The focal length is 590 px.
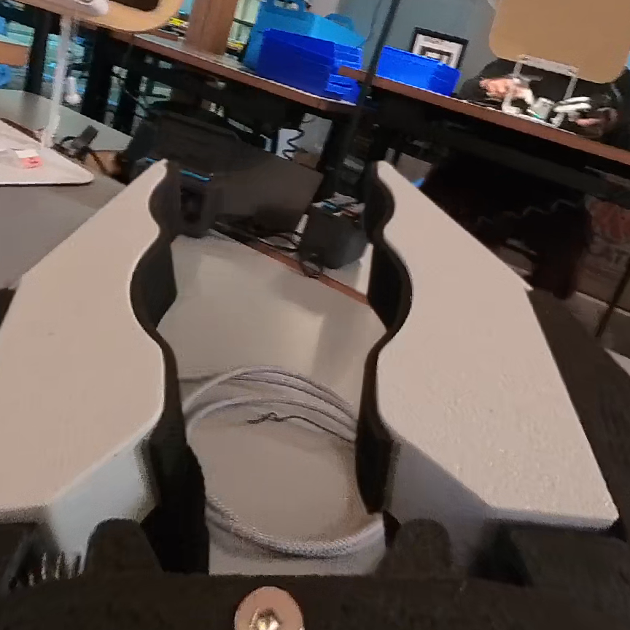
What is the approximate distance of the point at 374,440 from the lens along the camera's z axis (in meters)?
0.076

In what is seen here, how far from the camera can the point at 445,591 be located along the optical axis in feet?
0.191

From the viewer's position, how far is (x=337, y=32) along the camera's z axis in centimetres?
214.8

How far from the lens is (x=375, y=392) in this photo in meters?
0.080

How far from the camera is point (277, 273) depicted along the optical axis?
487 mm

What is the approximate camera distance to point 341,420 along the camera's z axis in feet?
1.071

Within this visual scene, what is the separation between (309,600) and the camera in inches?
2.24

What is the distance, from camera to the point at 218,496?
248mm

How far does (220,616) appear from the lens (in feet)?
0.182
